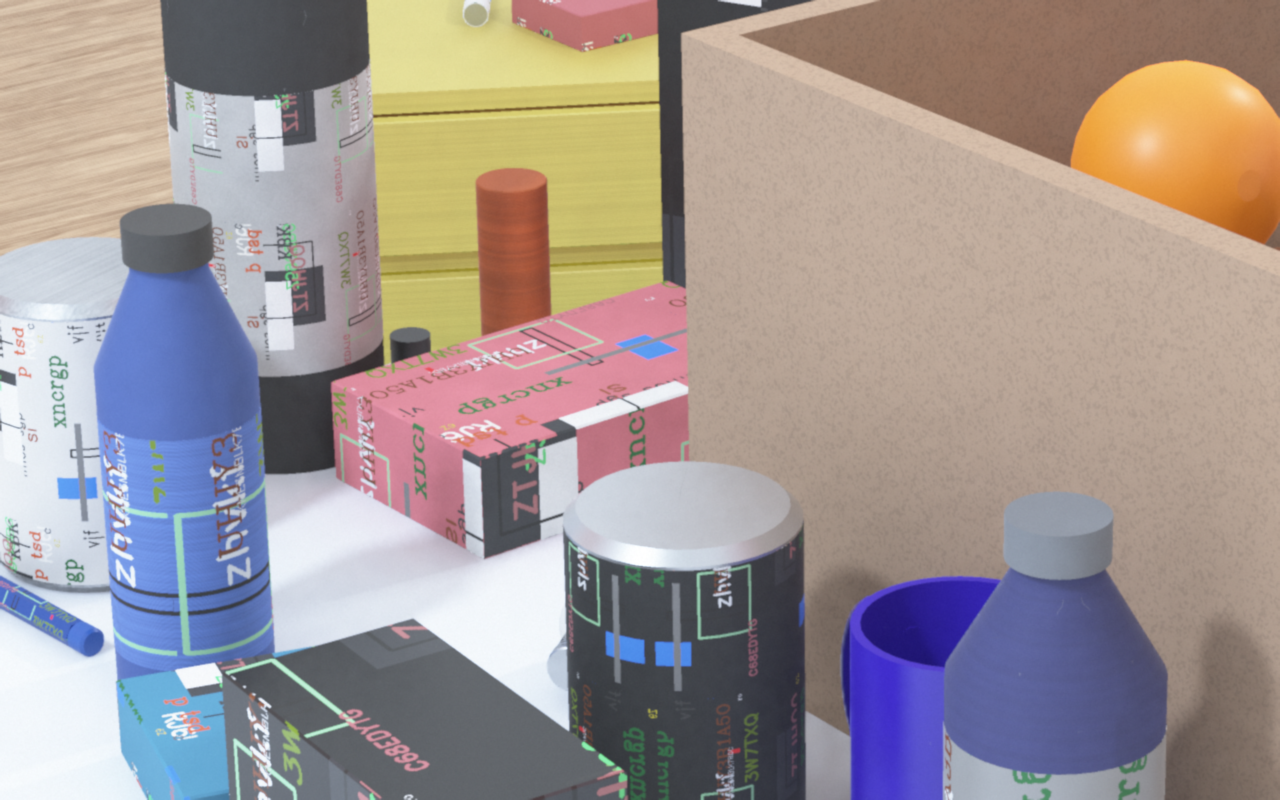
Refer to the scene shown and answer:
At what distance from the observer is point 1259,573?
47.97 inches

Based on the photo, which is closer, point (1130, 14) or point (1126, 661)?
point (1126, 661)

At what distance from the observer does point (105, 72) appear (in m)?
4.785

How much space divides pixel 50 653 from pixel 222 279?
0.589 feet

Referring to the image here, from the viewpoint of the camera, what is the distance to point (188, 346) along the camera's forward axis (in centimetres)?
139.3

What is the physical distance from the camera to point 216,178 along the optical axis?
62.06 inches

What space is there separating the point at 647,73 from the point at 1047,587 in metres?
1.752

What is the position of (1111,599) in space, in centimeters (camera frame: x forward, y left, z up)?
(118.5, -13.0, -5.5)

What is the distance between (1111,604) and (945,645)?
133 mm

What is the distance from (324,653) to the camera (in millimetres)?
1294

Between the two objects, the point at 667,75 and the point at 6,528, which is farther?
the point at 667,75

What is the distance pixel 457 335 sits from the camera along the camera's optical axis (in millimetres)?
2938

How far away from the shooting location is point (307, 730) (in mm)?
1247

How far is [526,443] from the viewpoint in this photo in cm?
153.9

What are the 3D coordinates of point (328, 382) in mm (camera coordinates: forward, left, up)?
(1609, 117, 7)

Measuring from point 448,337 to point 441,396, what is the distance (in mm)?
1359

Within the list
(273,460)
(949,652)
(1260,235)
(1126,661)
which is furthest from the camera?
(273,460)
